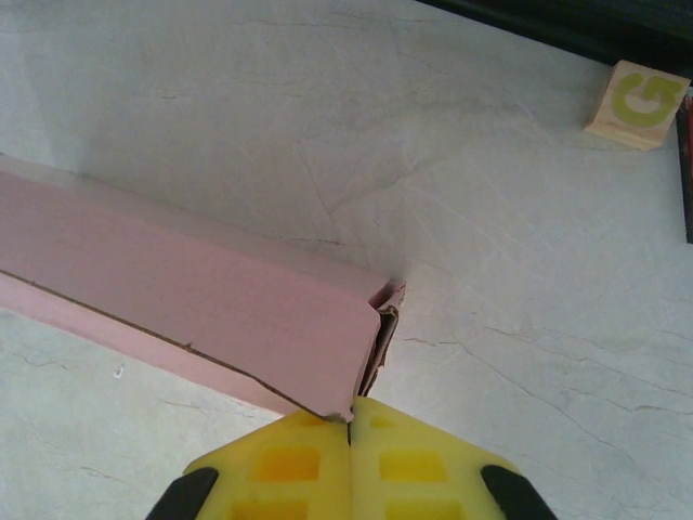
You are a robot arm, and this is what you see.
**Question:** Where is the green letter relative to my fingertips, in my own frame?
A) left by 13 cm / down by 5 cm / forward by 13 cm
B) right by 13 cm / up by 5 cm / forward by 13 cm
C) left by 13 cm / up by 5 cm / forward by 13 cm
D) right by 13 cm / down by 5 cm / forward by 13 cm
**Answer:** B)

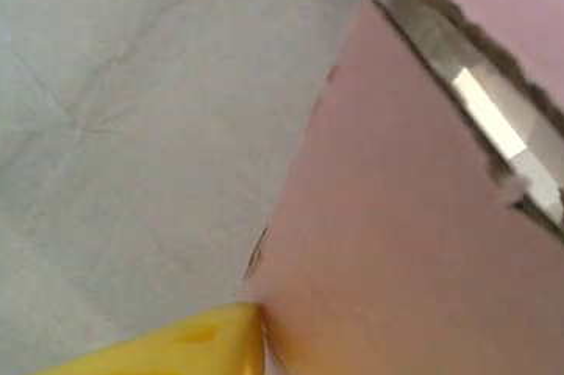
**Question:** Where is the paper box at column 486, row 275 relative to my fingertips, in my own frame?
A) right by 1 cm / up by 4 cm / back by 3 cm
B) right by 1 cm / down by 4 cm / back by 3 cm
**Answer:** A)

